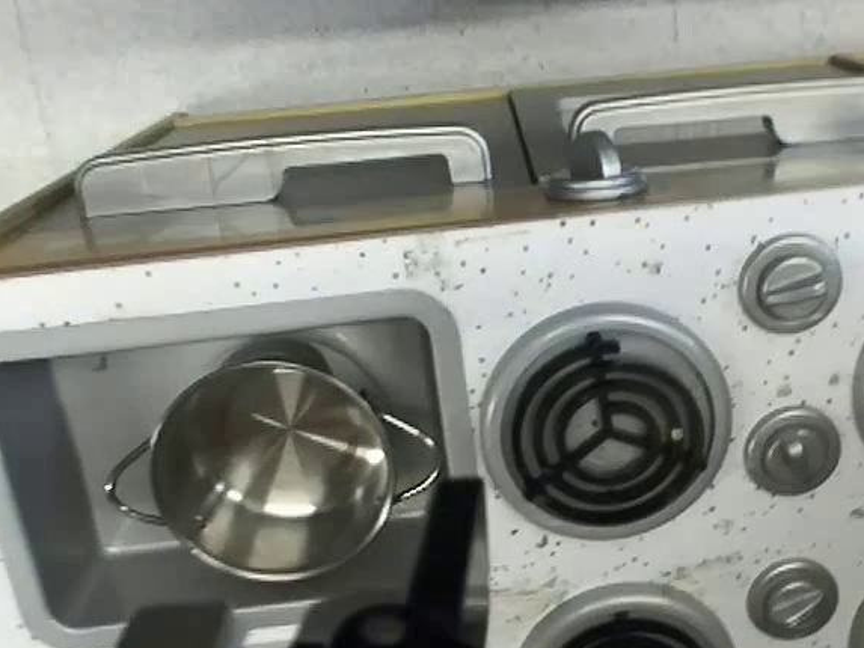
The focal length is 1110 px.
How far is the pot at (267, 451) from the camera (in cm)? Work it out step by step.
Physical size ≈ 12.8 cm
Edge pixels: (168, 407), (374, 535)
Size in pixels = √((374 − 168)² + (535 − 407)²) = 243 px
Depth = focal length × physical size ÷ size in pixels = 1110 × 12.8 ÷ 243 = 58.5 cm
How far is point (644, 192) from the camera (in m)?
0.592
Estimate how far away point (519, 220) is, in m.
0.562
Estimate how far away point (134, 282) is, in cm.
53.9
